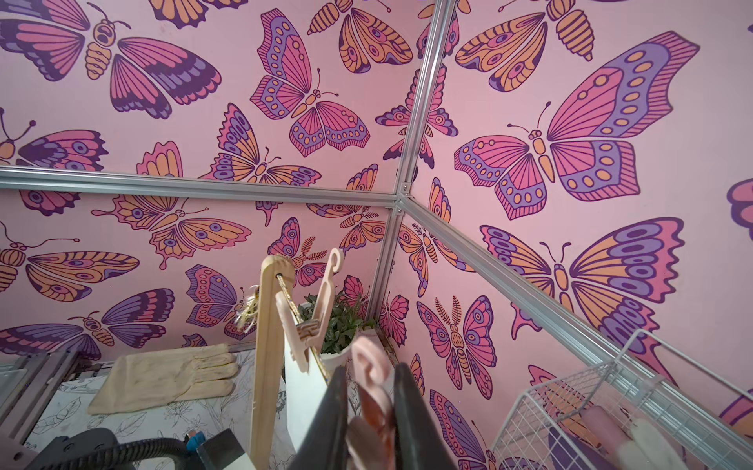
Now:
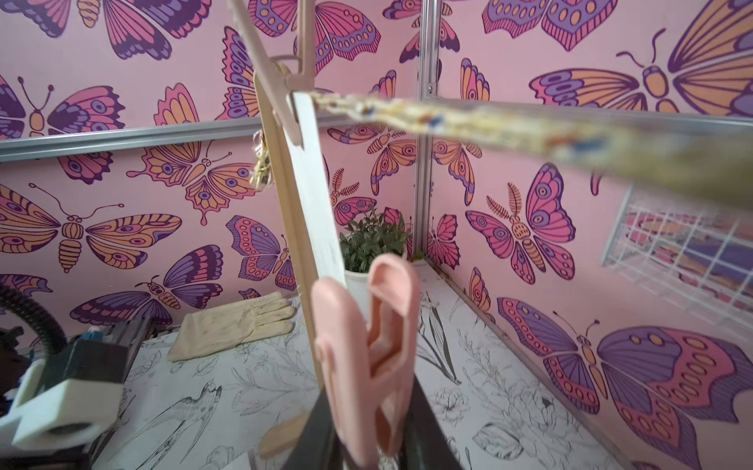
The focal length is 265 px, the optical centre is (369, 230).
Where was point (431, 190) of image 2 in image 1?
[392, 268]
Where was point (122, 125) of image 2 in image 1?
[101, 167]
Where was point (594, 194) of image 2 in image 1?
[513, 338]
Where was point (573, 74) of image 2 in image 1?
[510, 238]
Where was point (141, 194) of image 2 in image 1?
[102, 232]
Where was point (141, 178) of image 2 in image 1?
[107, 218]
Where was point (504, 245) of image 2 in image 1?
[443, 346]
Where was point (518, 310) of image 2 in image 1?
[445, 407]
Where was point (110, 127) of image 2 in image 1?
[87, 168]
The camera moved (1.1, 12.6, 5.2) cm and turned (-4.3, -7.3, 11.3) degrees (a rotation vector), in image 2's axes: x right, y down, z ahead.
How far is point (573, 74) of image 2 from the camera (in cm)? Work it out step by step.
In image 1: (510, 238)
Lens distortion: small, but non-square pixels can throw off triangulation
Depth ≈ 36.0 cm
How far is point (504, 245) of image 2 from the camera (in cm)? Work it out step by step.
In image 1: (443, 346)
Lens distortion: small, but non-square pixels can throw off triangulation
Depth ≈ 53.1 cm
